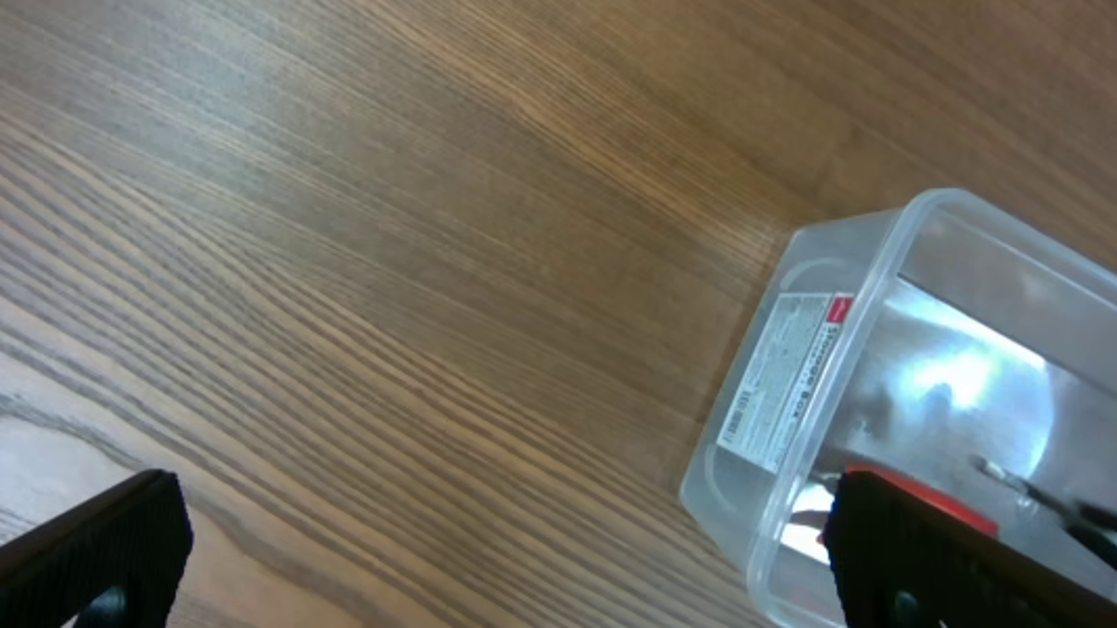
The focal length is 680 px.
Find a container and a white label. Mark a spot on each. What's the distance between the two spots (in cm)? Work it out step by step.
Container: pixel (946, 344), depth ≈ 37.4 cm
White label: pixel (802, 325), depth ≈ 29.9 cm
Difference in the image plane ≈ 11.4 cm
Depth difference = 37.4 - 29.9 = 7.5 cm
Distance = √(difference in the image plane² + depth difference²) = √(11.4² + 7.5²) = 13.6 cm
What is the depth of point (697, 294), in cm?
35.0
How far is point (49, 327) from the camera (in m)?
0.299
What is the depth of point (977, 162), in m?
0.377
